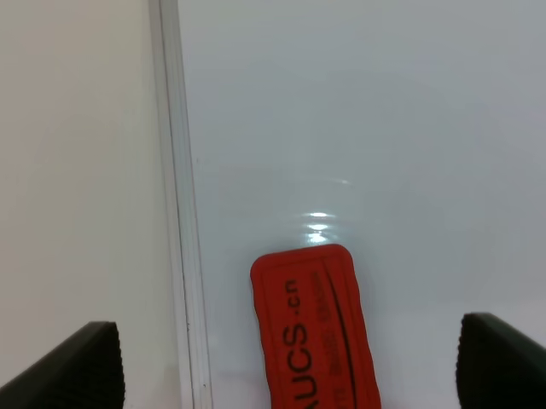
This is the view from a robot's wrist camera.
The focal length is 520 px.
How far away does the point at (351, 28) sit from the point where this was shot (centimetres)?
Depth: 30.8 centimetres.
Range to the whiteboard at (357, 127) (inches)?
12.0 inches from the camera.
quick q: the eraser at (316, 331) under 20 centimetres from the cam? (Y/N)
N
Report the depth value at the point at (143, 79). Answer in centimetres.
30.5 centimetres from the camera.
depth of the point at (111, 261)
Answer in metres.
Close to 0.295 metres.
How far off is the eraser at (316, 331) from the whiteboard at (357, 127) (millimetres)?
Looks like 120 millimetres.
